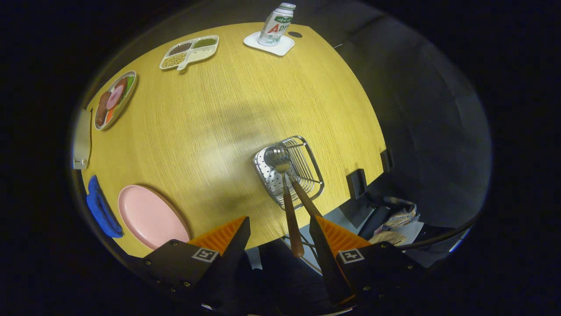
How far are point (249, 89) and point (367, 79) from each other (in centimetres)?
46.6

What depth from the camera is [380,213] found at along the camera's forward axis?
37.07 inches

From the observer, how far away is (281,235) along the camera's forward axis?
0.932ft

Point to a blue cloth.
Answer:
(100, 206)

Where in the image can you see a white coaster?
(259, 42)

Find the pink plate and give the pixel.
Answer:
[147, 215]

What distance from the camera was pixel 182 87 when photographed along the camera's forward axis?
21.6 cm

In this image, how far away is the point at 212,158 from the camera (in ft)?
0.813

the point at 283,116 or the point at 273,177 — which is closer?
the point at 273,177

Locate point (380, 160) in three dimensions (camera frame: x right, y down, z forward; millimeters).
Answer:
(337, 1, 413)

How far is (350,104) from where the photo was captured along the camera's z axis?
0.372 m

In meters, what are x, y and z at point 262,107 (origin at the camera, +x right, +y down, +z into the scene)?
(-0.047, -0.129, 0.282)

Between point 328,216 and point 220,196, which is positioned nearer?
point 220,196

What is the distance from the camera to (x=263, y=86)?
28.1 centimetres

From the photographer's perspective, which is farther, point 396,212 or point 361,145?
point 396,212

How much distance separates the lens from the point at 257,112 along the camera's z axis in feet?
0.912

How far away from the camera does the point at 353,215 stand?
128.5cm

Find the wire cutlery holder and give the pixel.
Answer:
[313, 163]

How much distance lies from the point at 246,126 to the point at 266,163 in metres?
0.094

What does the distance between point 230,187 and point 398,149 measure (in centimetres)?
63.8

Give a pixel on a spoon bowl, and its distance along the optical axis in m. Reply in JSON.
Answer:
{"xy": [275, 156], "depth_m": 0.265}

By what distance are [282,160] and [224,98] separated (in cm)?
19.6

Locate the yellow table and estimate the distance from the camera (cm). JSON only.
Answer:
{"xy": [228, 96], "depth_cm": 25.6}
